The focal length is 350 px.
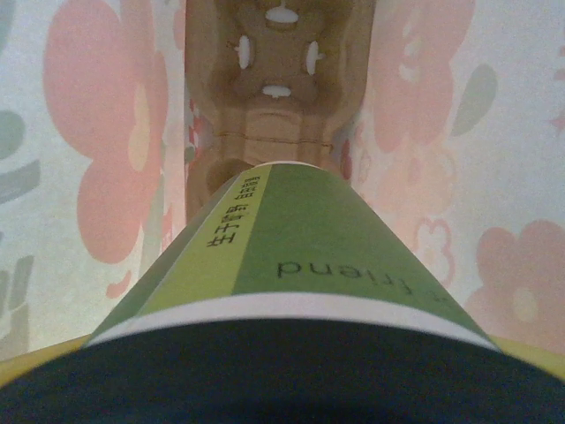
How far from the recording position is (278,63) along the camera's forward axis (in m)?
0.244

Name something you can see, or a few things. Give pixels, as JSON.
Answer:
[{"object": "brown pulp cup carrier", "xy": [275, 62]}, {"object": "takeout coffee", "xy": [300, 238]}]

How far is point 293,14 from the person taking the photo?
0.233 metres

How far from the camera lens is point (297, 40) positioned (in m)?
0.239

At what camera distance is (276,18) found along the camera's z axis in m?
0.234

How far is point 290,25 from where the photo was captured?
235 mm

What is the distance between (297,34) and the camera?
0.238 metres

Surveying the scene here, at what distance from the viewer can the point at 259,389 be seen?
40 millimetres
